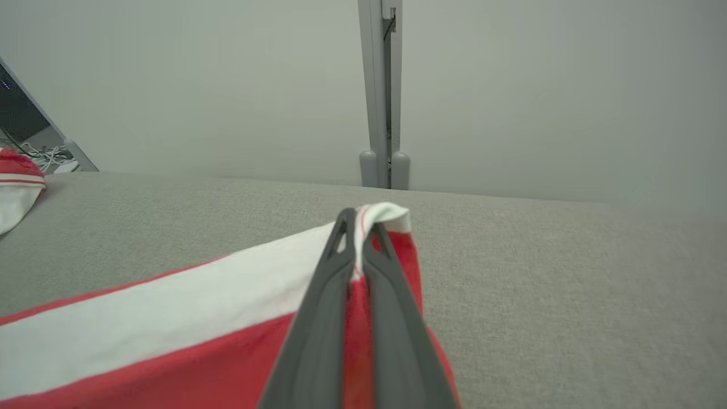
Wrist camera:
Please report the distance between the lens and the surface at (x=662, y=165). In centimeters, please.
46.8 cm.
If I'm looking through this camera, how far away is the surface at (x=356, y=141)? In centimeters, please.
58.7 cm.
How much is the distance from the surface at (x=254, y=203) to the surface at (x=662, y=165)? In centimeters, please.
68.0 cm.
